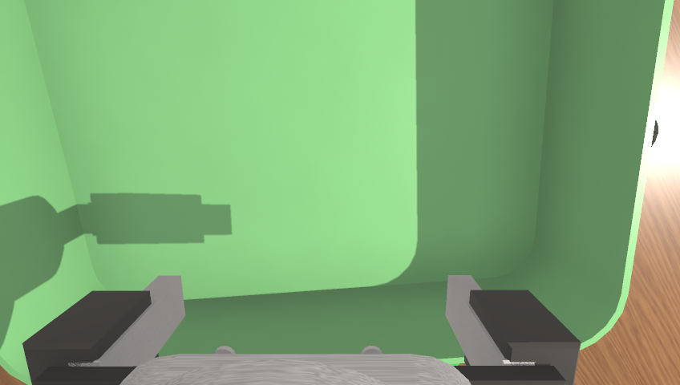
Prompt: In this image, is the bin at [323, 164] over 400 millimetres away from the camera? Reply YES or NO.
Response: NO

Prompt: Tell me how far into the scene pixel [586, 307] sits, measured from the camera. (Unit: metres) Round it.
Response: 0.18

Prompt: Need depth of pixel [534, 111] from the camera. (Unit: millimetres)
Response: 213

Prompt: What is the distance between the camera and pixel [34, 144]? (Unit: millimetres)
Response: 190

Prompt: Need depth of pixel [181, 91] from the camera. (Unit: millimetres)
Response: 204

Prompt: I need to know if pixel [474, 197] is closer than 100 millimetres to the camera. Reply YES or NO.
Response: NO

